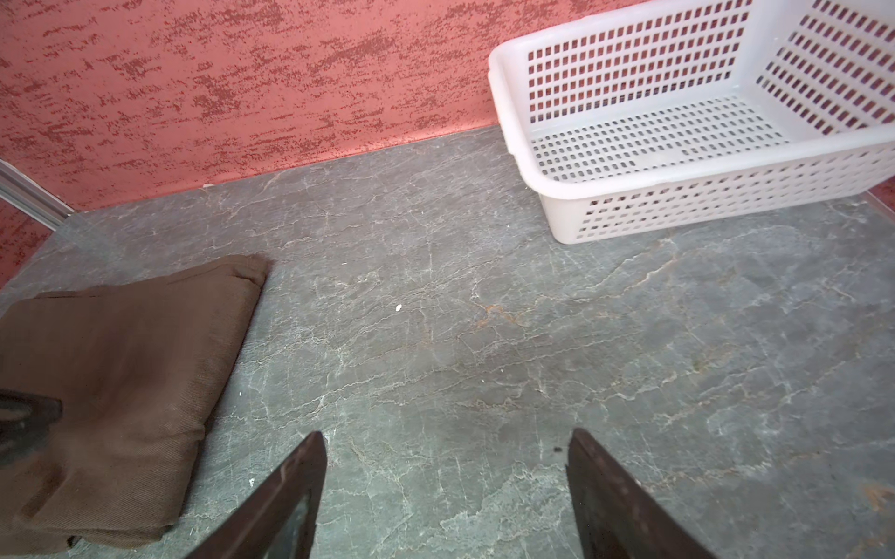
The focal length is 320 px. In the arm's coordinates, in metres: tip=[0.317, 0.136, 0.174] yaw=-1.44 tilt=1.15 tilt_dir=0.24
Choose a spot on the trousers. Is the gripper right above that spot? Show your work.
Trousers: at (121, 368)
Spot straight below the gripper: (494, 499)
Error right in the image: about -0.401 m
Error up in the image: about 0.124 m
Image right, in the arm's axes = (cos(yaw), sin(yaw)) = (cos(-1.44), sin(-1.44)) = (0.130, -0.991)
Image up, in the arm's axes = (-sin(yaw), cos(yaw)) = (0.991, 0.130)
Move = error right * image right + error up * image up = -0.401 * (0.130, -0.991) + 0.124 * (0.991, 0.130) = (0.071, 0.414) m
Target = tip + move = (0.317, 0.136) + (0.071, 0.414) = (0.388, 0.550) m
Distance to move = sqrt(0.071^2 + 0.414^2) = 0.420 m
Lined up (within 0.02 m)? 0.420 >= 0.02, so no
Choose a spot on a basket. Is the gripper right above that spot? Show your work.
Basket: at (702, 213)
Spot straight below the gripper: (494, 499)
Error right in the image: about 0.211 m
Error up in the image: about 0.193 m
Image right, in the arm's axes = (cos(yaw), sin(yaw)) = (cos(-1.44), sin(-1.44)) = (0.130, -0.991)
Image up, in the arm's axes = (-sin(yaw), cos(yaw)) = (0.991, 0.130)
Move = error right * image right + error up * image up = 0.211 * (0.130, -0.991) + 0.193 * (0.991, 0.130) = (0.219, -0.184) m
Target = tip + move = (0.317, 0.136) + (0.219, -0.184) = (0.536, -0.048) m
Distance to move = sqrt(0.219^2 + (-0.184)^2) = 0.286 m
Lined up (within 0.02 m)? 0.286 >= 0.02, so no
